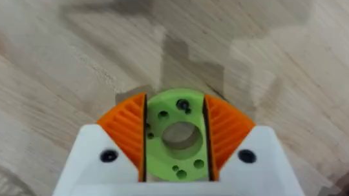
**What is the distance between the camera and the lime-green disc at 177,141?
[a] 0.230m
[b] 0.427m**
a

**What depth does the camera see the surface at 312,40 at?
[a] 0.330m
[b] 0.209m**
b

**Where along the depth axis is the surface at 343,17, counting from the camera?
[a] 0.099m
[b] 0.863m
[c] 0.204m
[d] 0.419m**
c

